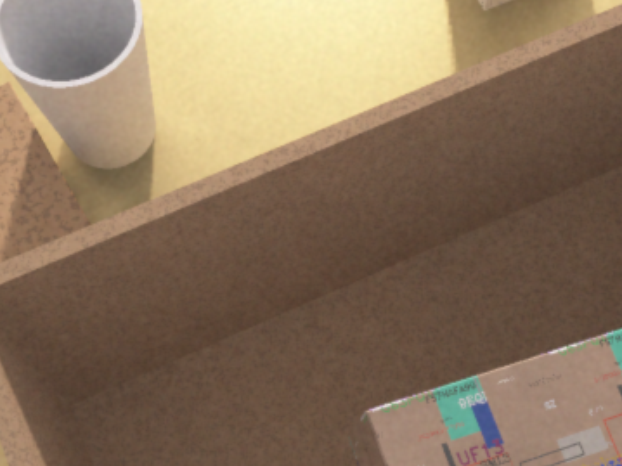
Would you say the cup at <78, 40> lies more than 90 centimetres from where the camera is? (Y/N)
N
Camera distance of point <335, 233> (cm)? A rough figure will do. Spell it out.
fifty-six centimetres
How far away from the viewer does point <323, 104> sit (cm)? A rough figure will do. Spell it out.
sixty-eight centimetres
